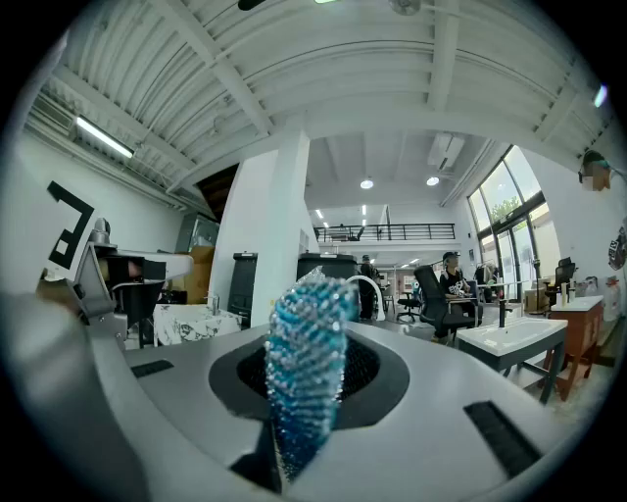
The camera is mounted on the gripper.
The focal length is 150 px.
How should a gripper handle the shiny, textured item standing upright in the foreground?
It should hold the item gently but securely around its middle, so that it neither slips nor gets crushed.

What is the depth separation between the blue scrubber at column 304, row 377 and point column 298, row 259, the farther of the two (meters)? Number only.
1.17

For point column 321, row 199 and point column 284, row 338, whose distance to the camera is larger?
point column 321, row 199

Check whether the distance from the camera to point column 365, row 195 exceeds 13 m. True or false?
false

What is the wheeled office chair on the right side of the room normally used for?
It is normally used for sitting on while working at a desk.

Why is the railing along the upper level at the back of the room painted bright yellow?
The railing along the upper level is not bright yellow; it is dark.

